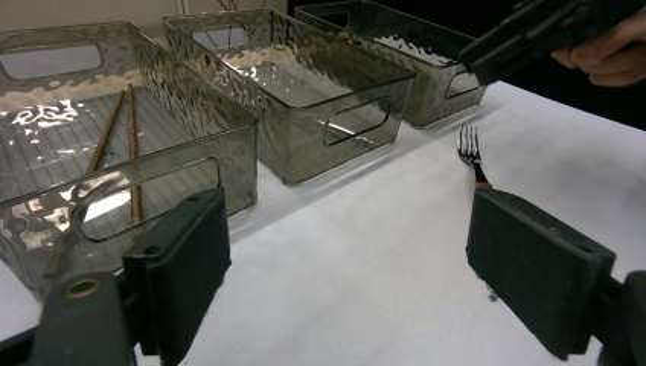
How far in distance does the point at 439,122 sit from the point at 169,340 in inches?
15.94

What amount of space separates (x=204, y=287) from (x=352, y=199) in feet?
0.695

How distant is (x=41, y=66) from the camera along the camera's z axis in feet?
1.093

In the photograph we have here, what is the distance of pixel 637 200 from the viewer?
1.088 ft

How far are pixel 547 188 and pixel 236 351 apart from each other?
1.062ft

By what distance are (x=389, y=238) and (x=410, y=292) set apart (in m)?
0.047

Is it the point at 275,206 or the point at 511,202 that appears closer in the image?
the point at 511,202

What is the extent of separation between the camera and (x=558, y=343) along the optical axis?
68mm

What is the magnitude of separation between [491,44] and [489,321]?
231 mm

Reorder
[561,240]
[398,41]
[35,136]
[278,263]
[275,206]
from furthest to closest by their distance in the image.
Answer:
1. [398,41]
2. [35,136]
3. [275,206]
4. [278,263]
5. [561,240]

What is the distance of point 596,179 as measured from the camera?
13.92 inches

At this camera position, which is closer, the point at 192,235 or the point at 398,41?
the point at 192,235

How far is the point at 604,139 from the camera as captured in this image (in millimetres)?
432

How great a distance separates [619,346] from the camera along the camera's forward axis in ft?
0.188

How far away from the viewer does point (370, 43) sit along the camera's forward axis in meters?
0.397

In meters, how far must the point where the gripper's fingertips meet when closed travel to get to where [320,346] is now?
0.113

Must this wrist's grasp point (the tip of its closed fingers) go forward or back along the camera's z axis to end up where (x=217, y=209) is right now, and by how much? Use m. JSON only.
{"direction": "back", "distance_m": 0.020}

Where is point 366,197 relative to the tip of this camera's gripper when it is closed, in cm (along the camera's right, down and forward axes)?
(2.8, 0.5, 17.7)

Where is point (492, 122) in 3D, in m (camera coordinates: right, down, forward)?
(0.222, -0.079, 0.431)

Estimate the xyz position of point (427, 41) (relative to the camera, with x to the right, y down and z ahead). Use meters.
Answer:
(0.161, -0.219, 0.509)

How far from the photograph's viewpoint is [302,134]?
261 mm

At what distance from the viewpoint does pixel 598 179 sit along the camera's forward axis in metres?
0.354

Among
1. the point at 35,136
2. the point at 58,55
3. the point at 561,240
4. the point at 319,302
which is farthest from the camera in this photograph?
the point at 58,55

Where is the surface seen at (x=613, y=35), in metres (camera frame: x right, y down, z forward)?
(0.217, -0.111, 0.246)

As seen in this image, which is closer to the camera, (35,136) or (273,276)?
(273,276)

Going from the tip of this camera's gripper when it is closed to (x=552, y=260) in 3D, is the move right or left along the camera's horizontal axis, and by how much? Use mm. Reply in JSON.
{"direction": "right", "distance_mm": 38}

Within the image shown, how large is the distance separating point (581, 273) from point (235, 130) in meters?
0.191
